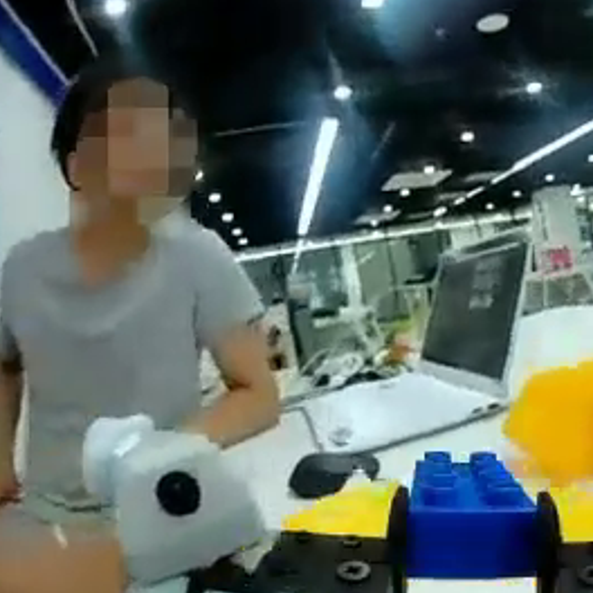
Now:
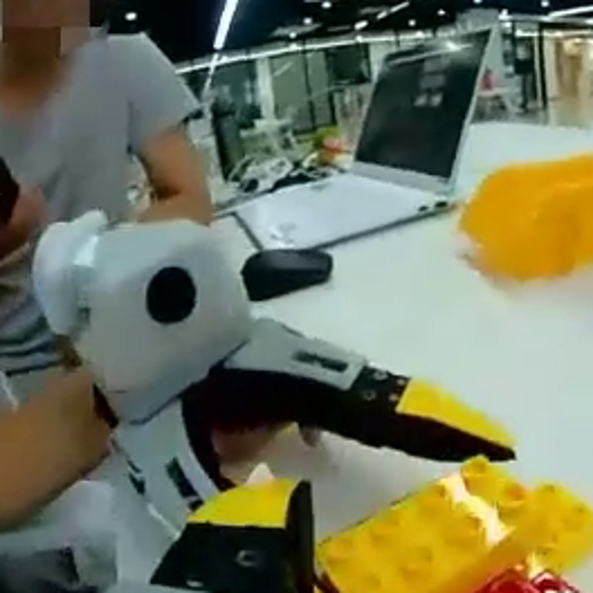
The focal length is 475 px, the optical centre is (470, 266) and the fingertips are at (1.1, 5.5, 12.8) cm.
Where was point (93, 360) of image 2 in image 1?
[118, 530]
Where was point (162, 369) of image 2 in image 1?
[171, 550]
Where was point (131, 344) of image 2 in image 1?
[145, 526]
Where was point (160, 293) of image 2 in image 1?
[167, 491]
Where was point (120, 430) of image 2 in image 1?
[134, 586]
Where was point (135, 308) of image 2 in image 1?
[149, 499]
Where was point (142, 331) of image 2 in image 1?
[154, 517]
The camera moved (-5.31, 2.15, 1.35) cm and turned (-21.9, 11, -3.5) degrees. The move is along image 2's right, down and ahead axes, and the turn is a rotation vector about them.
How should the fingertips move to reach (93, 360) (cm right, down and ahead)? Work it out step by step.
Match in image 1: (118, 530)
Lens distortion: too large to triangulate
Depth by eye ~ 13.4 cm
Right of the camera ~ -14.2 cm
Down from the camera ~ 3.5 cm
From the fingertips = (right, down, depth) - fingertips = (-14.2, 3.5, 13.4) - (1.1, 5.5, 12.8) = (-15.3, -2.0, 0.6) cm
If I closed now, would that point be between the fingertips? no
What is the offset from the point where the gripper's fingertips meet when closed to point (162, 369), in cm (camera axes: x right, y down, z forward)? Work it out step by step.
Match in image 1: (171, 550)
Lens distortion: too large to triangulate
Depth by eye ~ 15.1 cm
Right of the camera ~ -11.8 cm
Down from the camera ~ 3.9 cm
From the fingertips = (right, down, depth) - fingertips = (-11.8, 3.9, 15.1) - (1.1, 5.5, 12.8) = (-12.9, -1.6, 2.3) cm
If I closed now, would that point be between the fingertips? no
